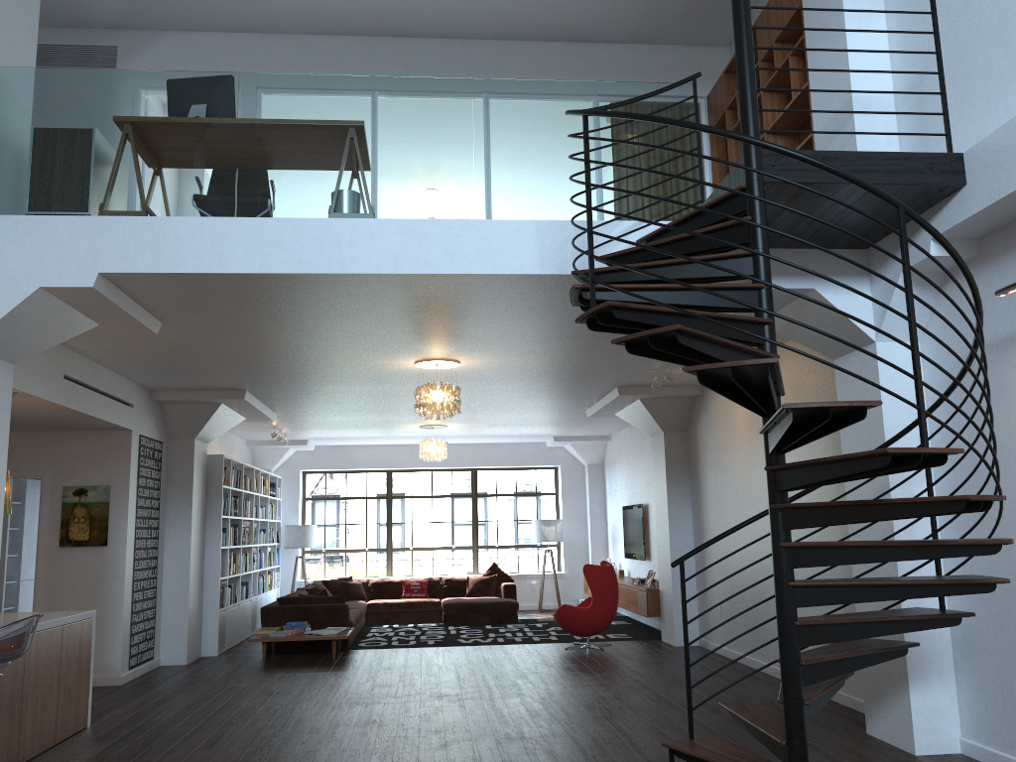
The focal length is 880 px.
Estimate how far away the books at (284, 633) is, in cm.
1014.0
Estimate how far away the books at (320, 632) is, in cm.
1016.9
